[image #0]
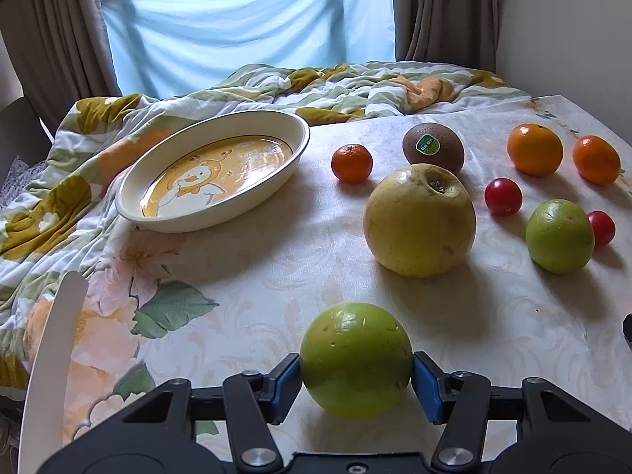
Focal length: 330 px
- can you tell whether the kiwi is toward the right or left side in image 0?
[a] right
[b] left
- [a]
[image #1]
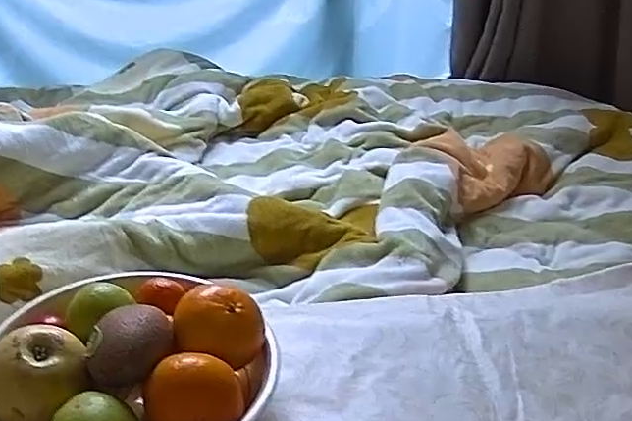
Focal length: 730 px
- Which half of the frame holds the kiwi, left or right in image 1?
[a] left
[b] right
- [a]
